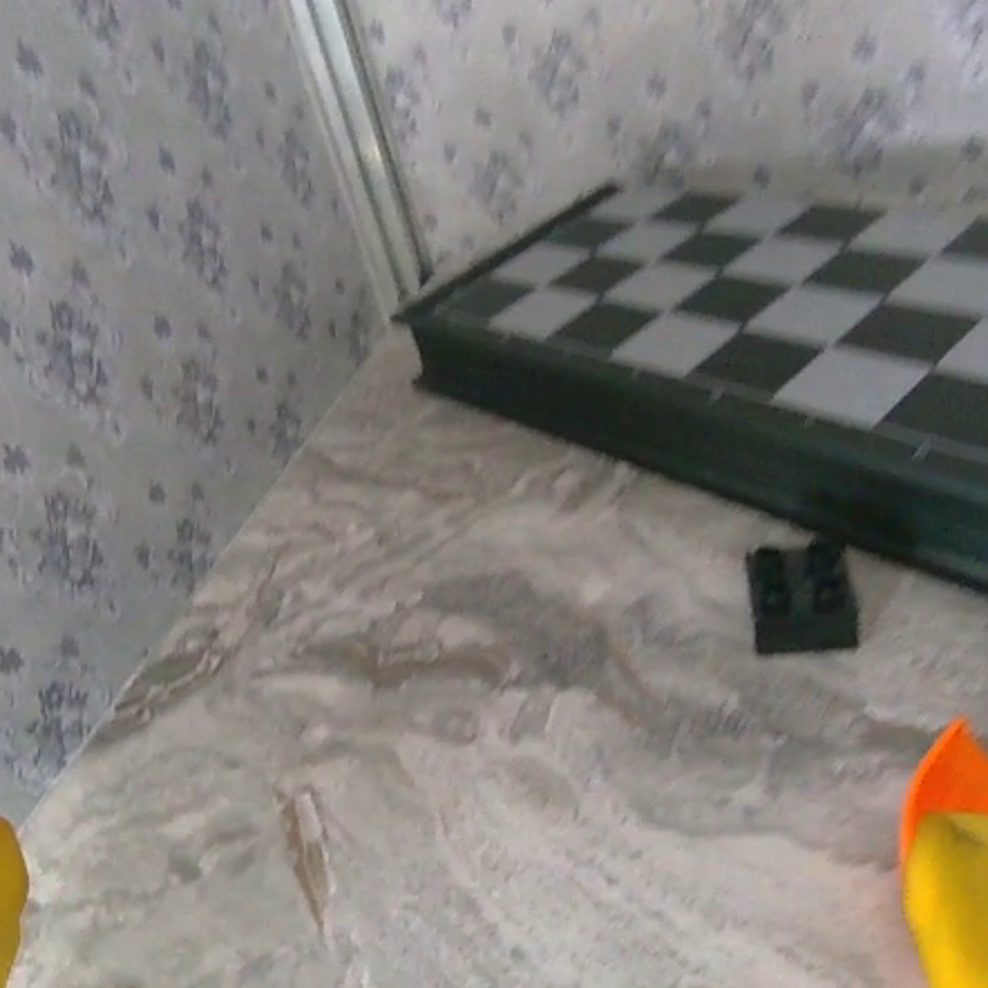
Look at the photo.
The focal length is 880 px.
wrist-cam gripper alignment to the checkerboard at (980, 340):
Right: 19.0cm, then up: 0.0cm.
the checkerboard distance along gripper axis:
25.0cm.
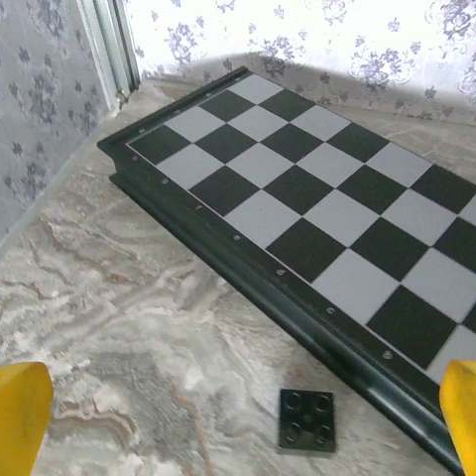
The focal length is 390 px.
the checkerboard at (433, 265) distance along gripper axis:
15.2cm.
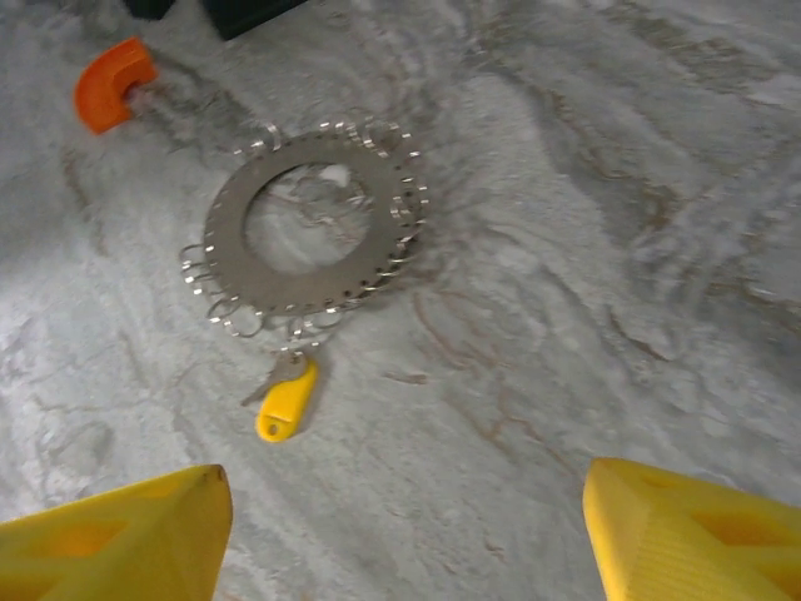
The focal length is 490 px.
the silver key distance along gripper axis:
15.8cm.
